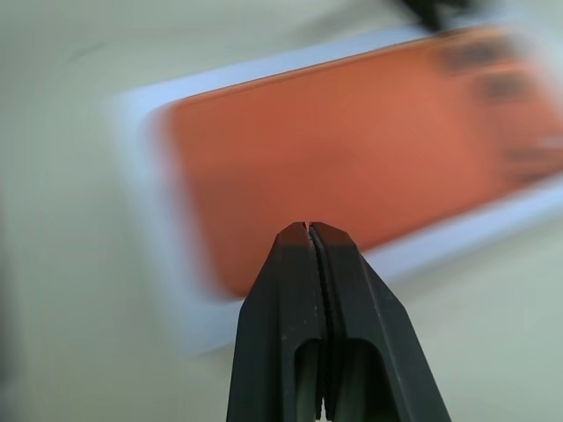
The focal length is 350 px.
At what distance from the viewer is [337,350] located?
60 millimetres

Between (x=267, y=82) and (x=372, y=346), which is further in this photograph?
(x=267, y=82)

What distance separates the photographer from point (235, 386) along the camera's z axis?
5.5 cm

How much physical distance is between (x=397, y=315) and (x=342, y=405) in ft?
0.06

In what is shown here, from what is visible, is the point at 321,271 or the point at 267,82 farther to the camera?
the point at 267,82

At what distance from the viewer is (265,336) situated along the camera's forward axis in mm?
61

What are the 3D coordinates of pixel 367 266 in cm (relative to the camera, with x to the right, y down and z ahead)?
(1.9, 1.2, 7.4)

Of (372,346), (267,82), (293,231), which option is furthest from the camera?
(267,82)

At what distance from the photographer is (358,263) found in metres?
0.07

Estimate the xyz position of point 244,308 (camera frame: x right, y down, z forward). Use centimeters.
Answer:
(-0.6, 1.9, 6.7)

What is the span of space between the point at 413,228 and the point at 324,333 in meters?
0.06

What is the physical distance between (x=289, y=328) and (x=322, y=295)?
1.2cm

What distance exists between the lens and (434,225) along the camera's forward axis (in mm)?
112

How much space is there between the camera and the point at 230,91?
12.7 cm

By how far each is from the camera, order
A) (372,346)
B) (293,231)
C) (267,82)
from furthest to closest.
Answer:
(267,82)
(293,231)
(372,346)

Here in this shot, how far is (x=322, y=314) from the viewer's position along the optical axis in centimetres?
6.5

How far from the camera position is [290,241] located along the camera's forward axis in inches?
3.11

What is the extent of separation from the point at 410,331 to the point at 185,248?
0.233 ft

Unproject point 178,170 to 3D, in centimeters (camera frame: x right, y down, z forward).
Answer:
(-3.3, -1.4, 11.5)

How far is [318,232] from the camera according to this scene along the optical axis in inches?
3.31

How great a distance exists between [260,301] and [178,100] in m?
0.09
